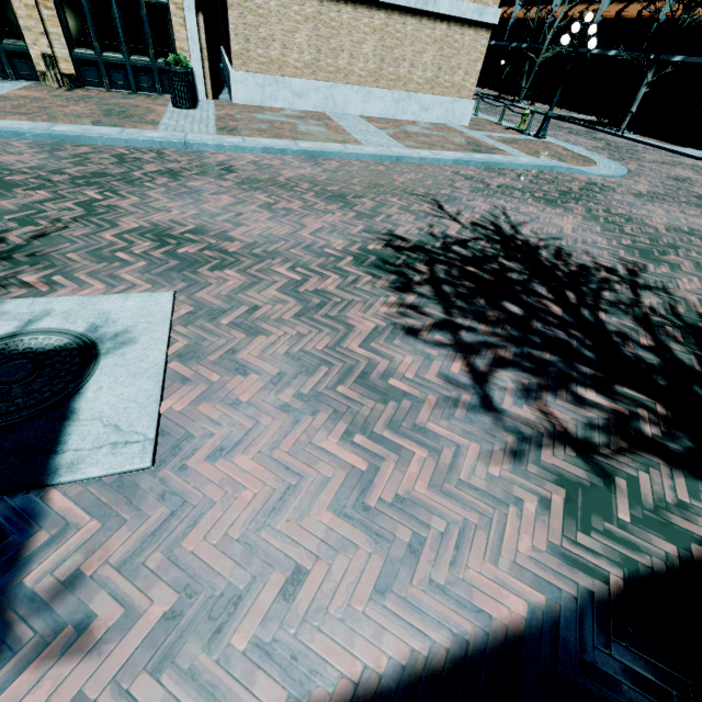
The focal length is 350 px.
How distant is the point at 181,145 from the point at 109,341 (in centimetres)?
647

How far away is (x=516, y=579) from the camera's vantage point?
2.00 meters

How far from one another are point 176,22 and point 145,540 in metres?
14.3

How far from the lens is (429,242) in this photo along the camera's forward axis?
5414mm

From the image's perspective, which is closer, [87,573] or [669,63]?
[87,573]

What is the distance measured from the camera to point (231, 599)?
1776mm

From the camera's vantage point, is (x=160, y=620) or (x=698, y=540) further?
(x=698, y=540)

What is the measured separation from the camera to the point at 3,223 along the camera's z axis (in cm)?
432

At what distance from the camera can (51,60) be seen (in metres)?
10.1

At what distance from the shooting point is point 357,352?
3299 mm

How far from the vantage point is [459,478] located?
244 centimetres

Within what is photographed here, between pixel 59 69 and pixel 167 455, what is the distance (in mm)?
14186

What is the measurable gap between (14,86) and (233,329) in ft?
41.2

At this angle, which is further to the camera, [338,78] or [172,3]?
[338,78]

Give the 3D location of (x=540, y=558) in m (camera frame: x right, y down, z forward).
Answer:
(1.13, 1.24, 2.10)

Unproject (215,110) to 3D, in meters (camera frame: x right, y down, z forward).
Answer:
(-4.13, -7.34, 10.70)

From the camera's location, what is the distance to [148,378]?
2.76 meters

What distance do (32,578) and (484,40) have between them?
59.1 ft

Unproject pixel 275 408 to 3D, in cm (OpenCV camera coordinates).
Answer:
(-58, 44, 270)

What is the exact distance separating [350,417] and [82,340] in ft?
7.76

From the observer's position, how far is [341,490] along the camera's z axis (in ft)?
7.45

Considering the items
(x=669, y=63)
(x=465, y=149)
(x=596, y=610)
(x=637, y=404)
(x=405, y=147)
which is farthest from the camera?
(x=669, y=63)

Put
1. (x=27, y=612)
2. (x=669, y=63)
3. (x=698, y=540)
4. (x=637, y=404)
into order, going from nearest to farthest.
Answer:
1. (x=27, y=612)
2. (x=698, y=540)
3. (x=637, y=404)
4. (x=669, y=63)
